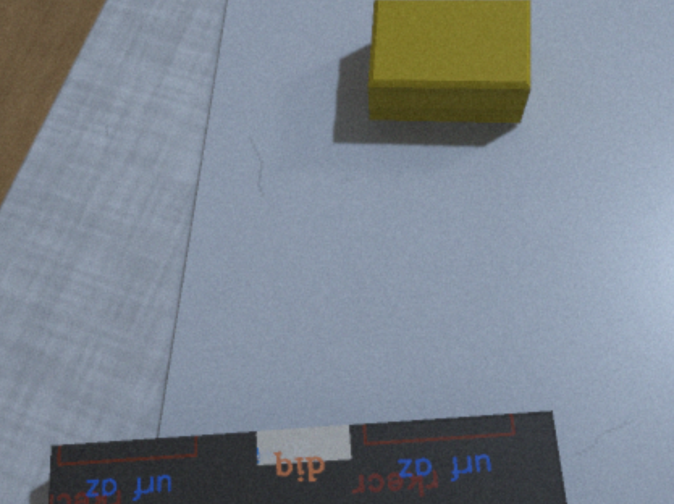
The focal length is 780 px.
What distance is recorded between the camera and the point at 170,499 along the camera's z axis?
0.16 m

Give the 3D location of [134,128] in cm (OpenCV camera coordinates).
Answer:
(-5.7, -3.5, 21.8)

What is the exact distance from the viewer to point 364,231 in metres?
0.20

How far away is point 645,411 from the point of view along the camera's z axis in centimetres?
18.0

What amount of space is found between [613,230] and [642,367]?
3.5cm

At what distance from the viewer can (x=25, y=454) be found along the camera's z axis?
18.8cm

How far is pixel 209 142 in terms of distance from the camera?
213 millimetres

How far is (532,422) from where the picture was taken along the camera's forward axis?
0.16 m

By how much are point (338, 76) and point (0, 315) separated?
0.365ft

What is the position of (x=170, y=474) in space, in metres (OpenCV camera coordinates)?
(-0.035, 0.047, 0.161)

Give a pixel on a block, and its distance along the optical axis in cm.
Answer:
[450,60], 19.5 cm

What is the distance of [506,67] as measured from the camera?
0.632ft

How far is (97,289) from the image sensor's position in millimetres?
202
